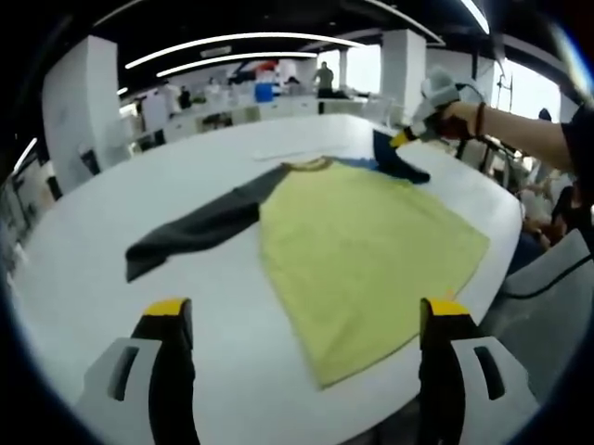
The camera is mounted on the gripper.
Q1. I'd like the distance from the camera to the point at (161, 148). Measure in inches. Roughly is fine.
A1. That's 30in.

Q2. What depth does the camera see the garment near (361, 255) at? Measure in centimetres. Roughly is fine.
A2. 26cm from the camera.

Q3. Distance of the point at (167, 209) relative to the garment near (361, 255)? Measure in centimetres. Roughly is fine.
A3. 39cm or so.

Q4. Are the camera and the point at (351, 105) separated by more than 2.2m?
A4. Yes

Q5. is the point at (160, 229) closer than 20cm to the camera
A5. No

